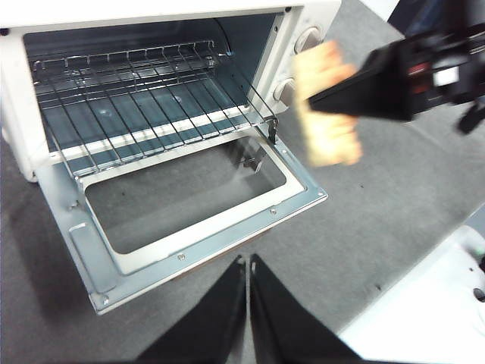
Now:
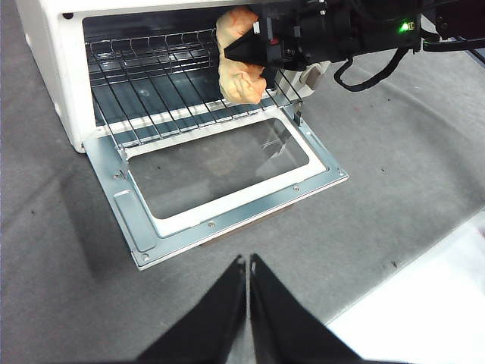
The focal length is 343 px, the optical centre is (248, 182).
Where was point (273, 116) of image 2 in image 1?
[247, 134]
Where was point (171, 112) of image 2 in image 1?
[135, 134]
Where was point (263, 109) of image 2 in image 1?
[235, 128]
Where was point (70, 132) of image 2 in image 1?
[18, 159]
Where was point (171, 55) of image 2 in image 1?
[134, 73]
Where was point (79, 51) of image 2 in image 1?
[22, 70]
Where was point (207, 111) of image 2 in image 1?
[174, 131]
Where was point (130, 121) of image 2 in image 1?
[87, 145]
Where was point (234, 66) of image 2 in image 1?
moved
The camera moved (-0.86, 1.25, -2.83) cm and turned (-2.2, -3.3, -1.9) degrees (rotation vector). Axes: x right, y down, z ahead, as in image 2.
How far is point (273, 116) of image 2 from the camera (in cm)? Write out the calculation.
Same point in image 1: (247, 134)
Lens distortion: small
Without the rotation = (247, 134) rotated by (2.2, 3.3, 1.9) degrees = (269, 121)
Parallax in y = 121 − 116 = 5 px, too small to triangulate
Estimated depth ≈ 52.9 cm
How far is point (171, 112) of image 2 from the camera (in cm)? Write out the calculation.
Same point in image 1: (135, 134)
Lens distortion: small
Without the rotation = (135, 134) rotated by (2.2, 3.3, 1.9) degrees = (158, 118)
Parallax in x = 158 − 171 = -13 px
Pixels from centre = 158 − 248 = -90 px
Depth = (focal length × move right − pixels from centre × move ahead) ÷ parallax = (343 × (-0.86) − (-90) × (-2.83)) ÷ (-13) = (-294.98 − 254.7) ÷ (-13) = -549.68 ÷ (-13) = 42.3 cm
